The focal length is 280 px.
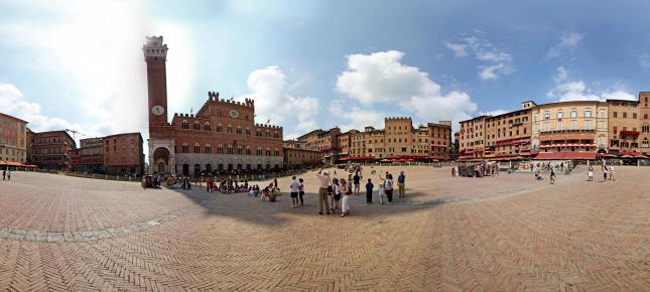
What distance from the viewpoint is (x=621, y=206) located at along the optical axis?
1159cm

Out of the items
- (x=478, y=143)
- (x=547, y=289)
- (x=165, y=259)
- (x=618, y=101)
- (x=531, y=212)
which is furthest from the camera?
(x=478, y=143)

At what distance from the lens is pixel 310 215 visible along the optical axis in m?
11.9

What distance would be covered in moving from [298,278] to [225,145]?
55.1m

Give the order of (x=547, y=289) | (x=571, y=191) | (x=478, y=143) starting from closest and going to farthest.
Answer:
(x=547, y=289) < (x=571, y=191) < (x=478, y=143)

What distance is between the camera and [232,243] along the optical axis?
809 centimetres

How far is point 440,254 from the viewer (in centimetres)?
664

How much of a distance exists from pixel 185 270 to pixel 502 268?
6.84 metres

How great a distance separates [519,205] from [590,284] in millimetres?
8333

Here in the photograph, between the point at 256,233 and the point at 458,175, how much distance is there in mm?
31182

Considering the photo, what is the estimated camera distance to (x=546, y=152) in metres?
58.6

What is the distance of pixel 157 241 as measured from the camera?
27.1ft

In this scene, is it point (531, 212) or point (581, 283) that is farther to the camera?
point (531, 212)

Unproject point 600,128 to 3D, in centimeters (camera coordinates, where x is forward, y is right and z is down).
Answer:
(5725, 5717, -367)

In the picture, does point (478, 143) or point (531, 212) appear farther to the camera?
point (478, 143)

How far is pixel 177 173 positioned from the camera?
50.0m

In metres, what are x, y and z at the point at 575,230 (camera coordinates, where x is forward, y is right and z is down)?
(8.34, 7.60, 2.55)

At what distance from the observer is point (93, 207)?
1259 cm

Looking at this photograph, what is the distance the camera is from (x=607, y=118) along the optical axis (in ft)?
189

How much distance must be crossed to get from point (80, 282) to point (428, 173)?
41527 mm

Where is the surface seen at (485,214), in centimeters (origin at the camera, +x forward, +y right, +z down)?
(1067, 621, 267)

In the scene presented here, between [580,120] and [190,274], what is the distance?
78069 millimetres
